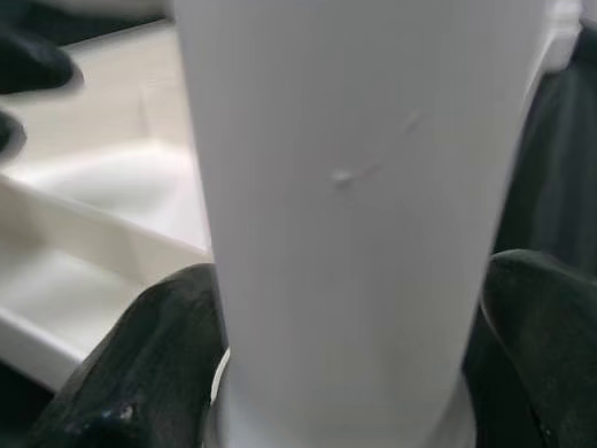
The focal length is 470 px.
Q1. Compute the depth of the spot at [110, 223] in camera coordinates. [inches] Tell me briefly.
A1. From the lens, the spot at [110, 223] is about 7.6 inches away.

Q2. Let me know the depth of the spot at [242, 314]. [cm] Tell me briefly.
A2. From the lens, the spot at [242, 314] is about 6.5 centimeters away.

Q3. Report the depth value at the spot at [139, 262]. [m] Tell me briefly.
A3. The depth of the spot at [139, 262] is 0.199 meters.

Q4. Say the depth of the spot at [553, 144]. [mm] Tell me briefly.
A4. From where the picture was taken, the spot at [553, 144] is about 366 millimeters away.

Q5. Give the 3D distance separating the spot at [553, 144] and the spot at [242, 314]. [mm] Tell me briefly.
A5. The distance separating the spot at [553, 144] and the spot at [242, 314] is roughly 378 millimeters.

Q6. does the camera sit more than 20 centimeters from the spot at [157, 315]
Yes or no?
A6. no

